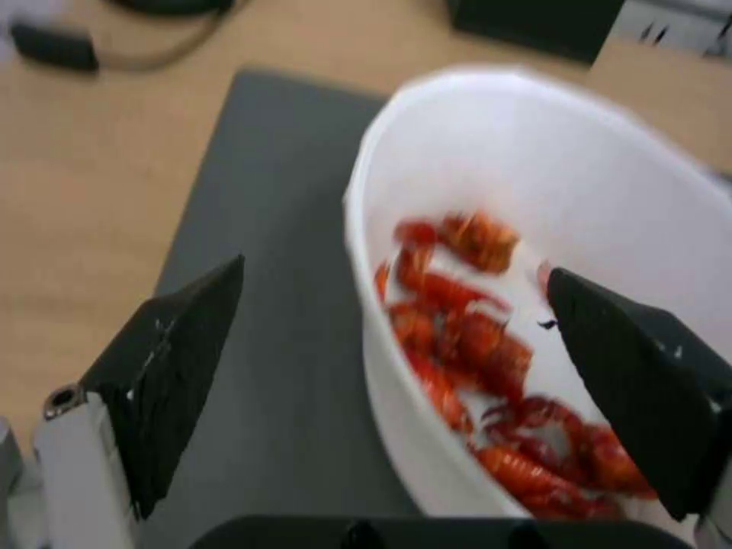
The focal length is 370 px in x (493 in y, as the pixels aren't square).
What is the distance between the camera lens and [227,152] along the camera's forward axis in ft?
1.043

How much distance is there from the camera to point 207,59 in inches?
14.89

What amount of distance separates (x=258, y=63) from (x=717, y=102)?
0.641m

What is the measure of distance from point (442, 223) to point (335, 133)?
138mm

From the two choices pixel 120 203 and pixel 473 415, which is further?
pixel 120 203

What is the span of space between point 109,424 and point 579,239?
281 millimetres

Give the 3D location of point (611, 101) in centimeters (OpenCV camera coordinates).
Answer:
(32.1, -17.1, 47.8)

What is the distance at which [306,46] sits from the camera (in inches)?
16.60

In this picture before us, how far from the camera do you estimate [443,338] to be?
22.5 cm

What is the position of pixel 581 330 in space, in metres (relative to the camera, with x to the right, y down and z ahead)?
(0.062, 0.012, 0.105)

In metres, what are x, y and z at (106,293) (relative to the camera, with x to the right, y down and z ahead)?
(-0.170, 0.009, 0.239)

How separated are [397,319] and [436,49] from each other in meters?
0.342

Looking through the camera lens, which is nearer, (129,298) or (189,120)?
(129,298)

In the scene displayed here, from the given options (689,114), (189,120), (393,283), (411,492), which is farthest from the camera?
(689,114)

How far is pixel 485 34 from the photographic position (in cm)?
49.0

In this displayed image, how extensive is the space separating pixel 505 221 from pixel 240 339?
0.202m

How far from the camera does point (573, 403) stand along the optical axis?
24.1 cm

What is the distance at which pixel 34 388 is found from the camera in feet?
0.676

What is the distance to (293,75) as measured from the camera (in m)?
0.387

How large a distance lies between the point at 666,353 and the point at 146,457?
11.0 cm

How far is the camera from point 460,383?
0.721 ft

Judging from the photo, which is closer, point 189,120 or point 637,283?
point 637,283

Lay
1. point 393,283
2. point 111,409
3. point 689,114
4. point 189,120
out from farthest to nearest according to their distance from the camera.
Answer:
1. point 689,114
2. point 189,120
3. point 393,283
4. point 111,409
